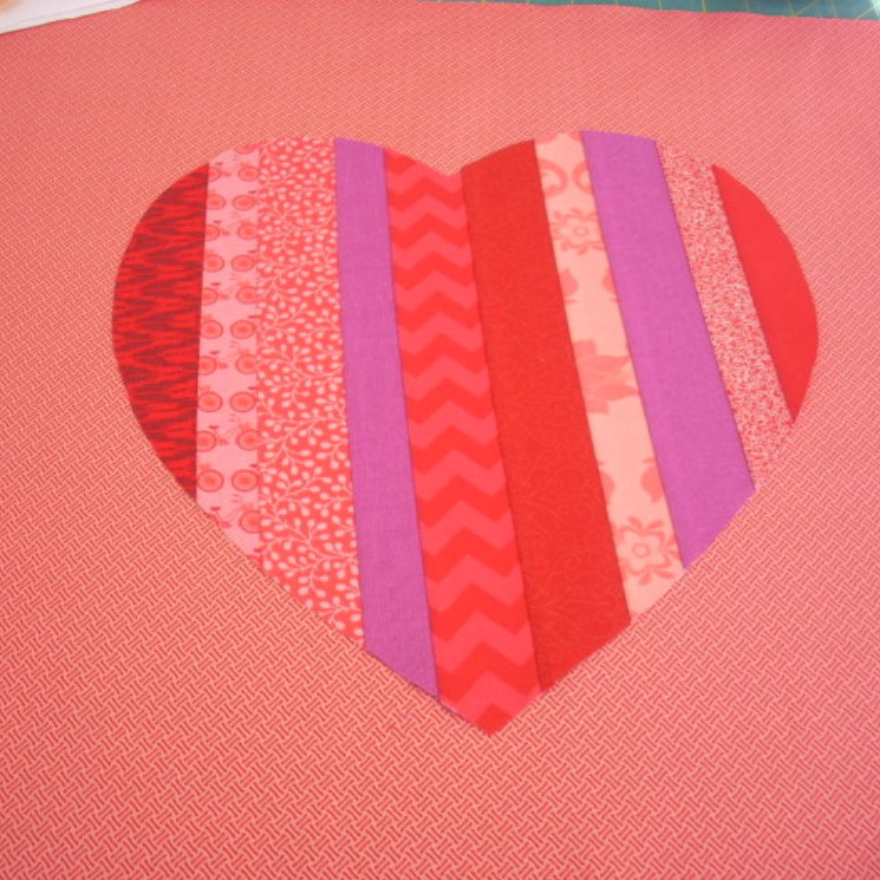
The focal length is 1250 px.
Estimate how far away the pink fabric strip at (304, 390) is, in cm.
56.5
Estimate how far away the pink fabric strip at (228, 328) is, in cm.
57.6
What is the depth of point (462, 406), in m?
0.548
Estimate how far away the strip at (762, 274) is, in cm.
58.3
